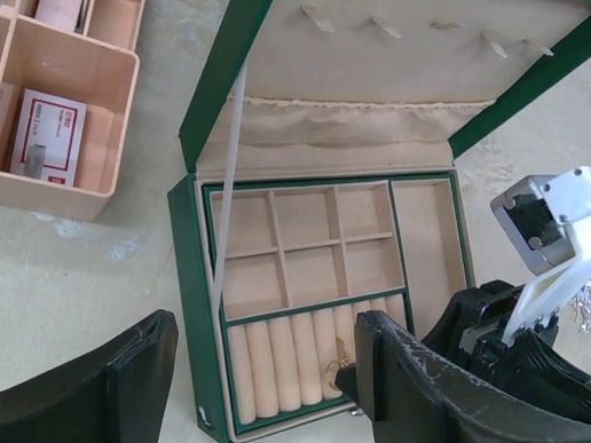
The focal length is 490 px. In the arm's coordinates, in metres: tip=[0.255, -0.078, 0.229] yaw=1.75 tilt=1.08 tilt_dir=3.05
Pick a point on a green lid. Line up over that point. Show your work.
Green lid: at (377, 32)
Going straight down, the gripper lands at: (144, 327)
Offset right in the image: about 0.078 m
Offset up in the image: about 0.150 m
Image right, in the arm's axes = (cos(yaw), sin(yaw)) = (cos(1.75), sin(1.75)) = (-0.178, 0.984)
Image up, in the arm's axes = (-sin(yaw), cos(yaw)) = (-0.984, -0.178)
Move = offset right * image right + offset up * image up = 0.078 * (-0.178, 0.984) + 0.150 * (-0.984, -0.178) = (-0.161, 0.050) m
Target = tip + move = (0.255, -0.078) + (-0.161, 0.050) = (0.094, -0.028) m
Length of the move = sqrt((-0.161)^2 + 0.050^2) = 0.169 m
Lined up before moving (within 0.02 m)? 0.169 >= 0.02, so no
